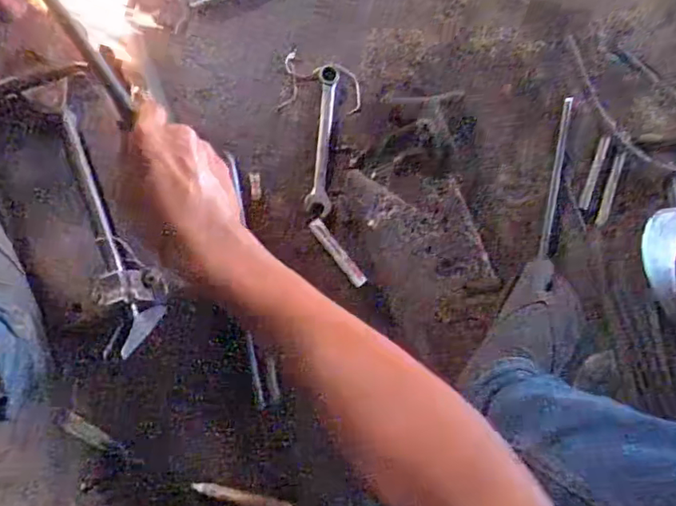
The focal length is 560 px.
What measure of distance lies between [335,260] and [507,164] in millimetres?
281

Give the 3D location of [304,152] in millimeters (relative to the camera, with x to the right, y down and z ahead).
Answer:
(-43, -129, 714)

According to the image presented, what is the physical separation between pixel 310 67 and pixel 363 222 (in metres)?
0.22

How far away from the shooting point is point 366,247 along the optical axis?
26.91 inches

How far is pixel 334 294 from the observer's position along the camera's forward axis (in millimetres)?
698

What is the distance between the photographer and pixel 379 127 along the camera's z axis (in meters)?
0.71

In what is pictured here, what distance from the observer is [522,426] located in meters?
0.49

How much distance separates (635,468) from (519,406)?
13.8cm

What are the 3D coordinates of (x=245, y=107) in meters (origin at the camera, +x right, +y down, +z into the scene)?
(-0.119, -0.187, 0.715)

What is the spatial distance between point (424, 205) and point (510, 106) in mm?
218

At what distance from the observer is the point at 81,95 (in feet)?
1.86

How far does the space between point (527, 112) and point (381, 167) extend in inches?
8.63

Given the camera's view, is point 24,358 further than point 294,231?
No

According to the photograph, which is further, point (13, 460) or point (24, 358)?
point (13, 460)

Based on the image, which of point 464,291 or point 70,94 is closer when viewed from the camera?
point 70,94

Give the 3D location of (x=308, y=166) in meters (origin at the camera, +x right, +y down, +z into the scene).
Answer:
(-0.038, -0.111, 0.711)

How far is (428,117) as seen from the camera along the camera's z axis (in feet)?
2.23

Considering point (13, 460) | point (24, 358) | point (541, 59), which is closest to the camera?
point (24, 358)

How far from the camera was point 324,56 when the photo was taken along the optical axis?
2.387 ft

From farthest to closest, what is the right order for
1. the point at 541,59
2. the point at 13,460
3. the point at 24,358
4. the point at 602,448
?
1. the point at 541,59
2. the point at 13,460
3. the point at 24,358
4. the point at 602,448

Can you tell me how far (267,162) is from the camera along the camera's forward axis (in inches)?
27.85

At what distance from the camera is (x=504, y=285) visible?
661mm

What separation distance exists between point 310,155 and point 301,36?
161 millimetres
